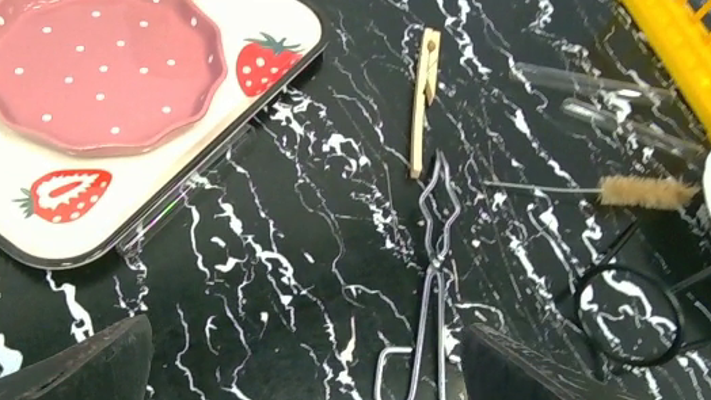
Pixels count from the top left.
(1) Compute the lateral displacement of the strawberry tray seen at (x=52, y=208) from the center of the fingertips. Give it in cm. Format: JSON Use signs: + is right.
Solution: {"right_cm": -18.9}
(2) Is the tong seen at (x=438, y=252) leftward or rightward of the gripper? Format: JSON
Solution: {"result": "right"}
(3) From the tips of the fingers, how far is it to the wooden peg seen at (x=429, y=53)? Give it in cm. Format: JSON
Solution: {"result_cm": 44.2}
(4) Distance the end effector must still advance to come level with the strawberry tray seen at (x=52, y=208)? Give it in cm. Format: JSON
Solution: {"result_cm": 19.5}
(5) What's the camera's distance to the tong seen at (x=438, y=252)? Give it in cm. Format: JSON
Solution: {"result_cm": 42.8}
